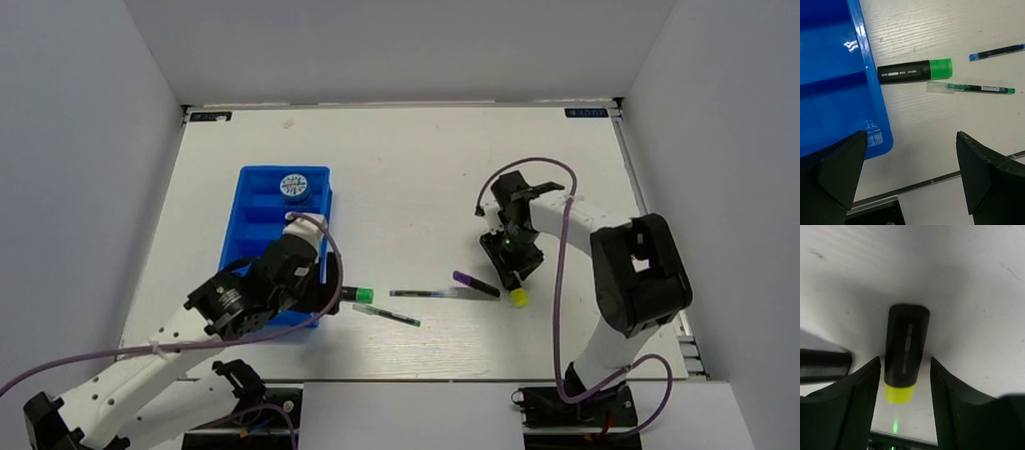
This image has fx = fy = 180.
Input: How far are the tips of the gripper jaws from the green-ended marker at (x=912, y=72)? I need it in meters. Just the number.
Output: 0.129
